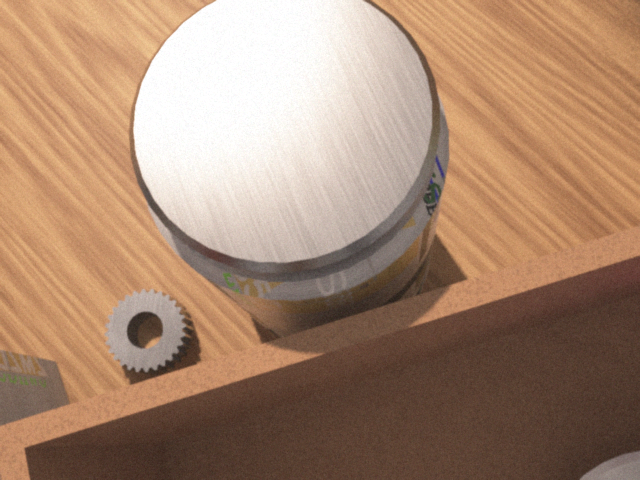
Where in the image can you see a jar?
(294,156)

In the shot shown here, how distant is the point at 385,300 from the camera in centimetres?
23.2

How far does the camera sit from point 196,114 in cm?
18.3

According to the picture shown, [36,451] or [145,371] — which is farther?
[145,371]

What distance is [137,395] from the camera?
190 mm

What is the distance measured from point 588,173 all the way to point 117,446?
21.4 cm

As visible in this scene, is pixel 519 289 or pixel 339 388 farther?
pixel 339 388

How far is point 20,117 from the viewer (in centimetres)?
34.8

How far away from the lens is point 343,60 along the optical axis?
18.3 centimetres

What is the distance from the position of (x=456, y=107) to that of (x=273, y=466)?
6.65 inches

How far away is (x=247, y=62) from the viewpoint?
7.28 inches

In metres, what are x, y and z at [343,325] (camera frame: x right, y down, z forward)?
(0.006, 0.021, 0.189)

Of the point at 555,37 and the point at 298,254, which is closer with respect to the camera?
the point at 298,254

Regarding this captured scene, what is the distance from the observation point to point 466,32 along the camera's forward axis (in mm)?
336

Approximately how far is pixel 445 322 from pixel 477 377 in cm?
10.6

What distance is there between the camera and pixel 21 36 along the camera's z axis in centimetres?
35.9

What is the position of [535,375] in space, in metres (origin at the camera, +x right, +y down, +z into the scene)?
(0.084, 0.053, 0.294)

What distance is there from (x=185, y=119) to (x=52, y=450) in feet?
0.319
